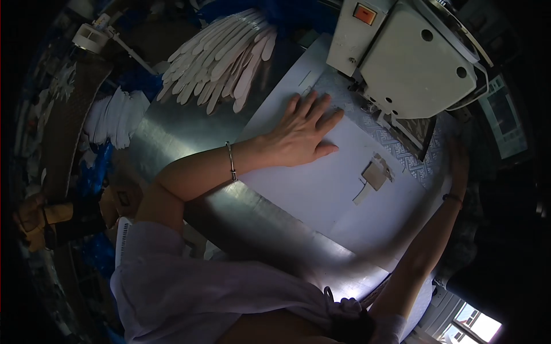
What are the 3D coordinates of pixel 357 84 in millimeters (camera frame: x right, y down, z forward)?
(129, -144, 248)

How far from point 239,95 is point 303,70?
14.4 cm

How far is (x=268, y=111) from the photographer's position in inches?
12.84

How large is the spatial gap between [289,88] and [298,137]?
12.7 centimetres

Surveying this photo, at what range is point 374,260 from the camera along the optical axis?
12.26 inches

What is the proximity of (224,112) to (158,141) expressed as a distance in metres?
0.175

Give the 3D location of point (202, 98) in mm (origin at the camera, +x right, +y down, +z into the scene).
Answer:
(-165, -156, 329)

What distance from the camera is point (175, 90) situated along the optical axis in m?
0.331

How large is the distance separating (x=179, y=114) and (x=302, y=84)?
0.276 metres

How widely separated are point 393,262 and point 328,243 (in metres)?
0.190

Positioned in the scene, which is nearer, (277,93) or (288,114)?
(288,114)

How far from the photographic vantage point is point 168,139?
334 mm

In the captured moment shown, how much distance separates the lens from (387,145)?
0.317 metres

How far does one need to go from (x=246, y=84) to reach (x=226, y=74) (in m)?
0.050

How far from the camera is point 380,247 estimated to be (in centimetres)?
31.1

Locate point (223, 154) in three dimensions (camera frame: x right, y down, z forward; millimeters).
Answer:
(-98, -29, 296)

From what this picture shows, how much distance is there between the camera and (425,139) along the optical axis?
293 millimetres

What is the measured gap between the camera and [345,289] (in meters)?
0.312

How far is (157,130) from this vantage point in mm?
336

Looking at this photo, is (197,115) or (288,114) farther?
(197,115)
